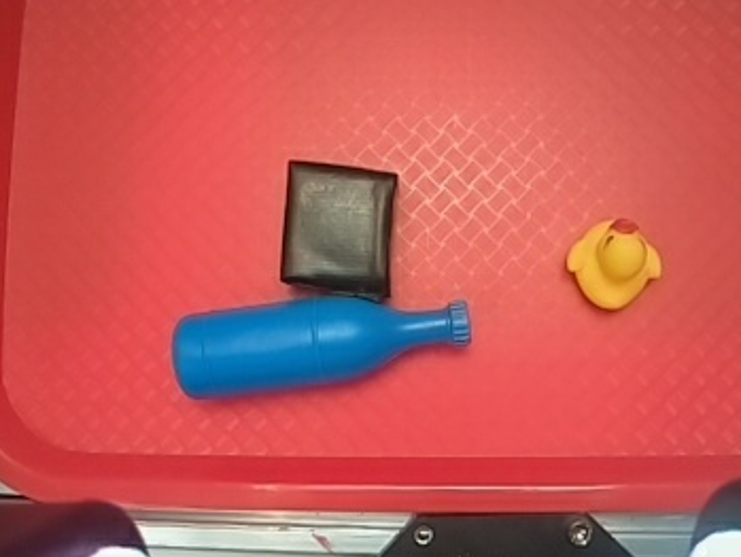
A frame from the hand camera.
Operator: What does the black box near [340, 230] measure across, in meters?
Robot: 0.042m
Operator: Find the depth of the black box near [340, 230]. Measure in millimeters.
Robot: 273mm
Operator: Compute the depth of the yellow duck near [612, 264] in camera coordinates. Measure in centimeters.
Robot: 26.7cm
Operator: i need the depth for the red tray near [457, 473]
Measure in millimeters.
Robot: 272mm
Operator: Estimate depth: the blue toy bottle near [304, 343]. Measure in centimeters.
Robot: 26.2cm
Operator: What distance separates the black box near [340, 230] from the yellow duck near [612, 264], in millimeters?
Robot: 105mm
